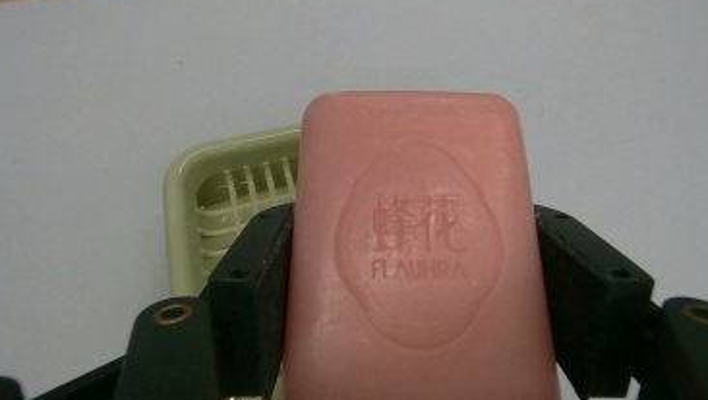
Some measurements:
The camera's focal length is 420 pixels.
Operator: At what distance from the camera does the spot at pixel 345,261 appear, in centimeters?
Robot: That's 7.2 centimeters.
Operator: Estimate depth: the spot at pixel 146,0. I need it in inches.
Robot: About 10.9 inches from the camera.
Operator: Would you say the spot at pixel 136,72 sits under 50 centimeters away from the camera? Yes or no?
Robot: Yes.
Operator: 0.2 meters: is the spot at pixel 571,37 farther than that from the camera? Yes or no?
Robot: Yes.
